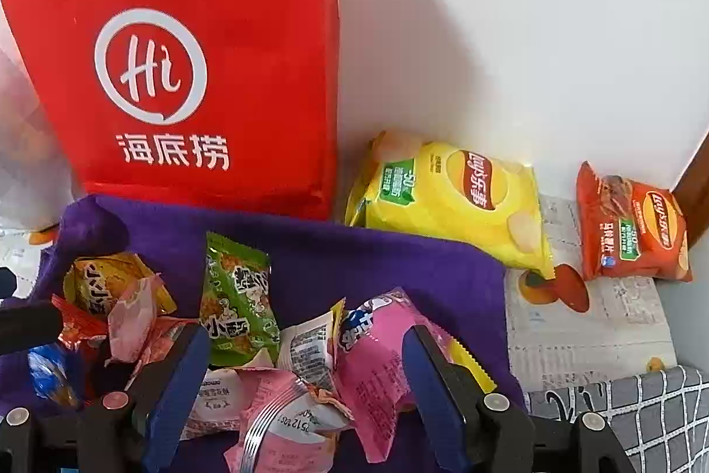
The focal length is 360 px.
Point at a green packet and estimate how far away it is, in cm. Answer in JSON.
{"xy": [238, 302], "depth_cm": 20.4}
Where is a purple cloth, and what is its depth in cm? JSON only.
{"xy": [416, 273], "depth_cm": 25.0}
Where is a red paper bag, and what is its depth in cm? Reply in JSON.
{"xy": [183, 75], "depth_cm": 19.0}
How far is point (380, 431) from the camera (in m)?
0.15
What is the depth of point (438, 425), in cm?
7.8
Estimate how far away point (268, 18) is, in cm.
15.6
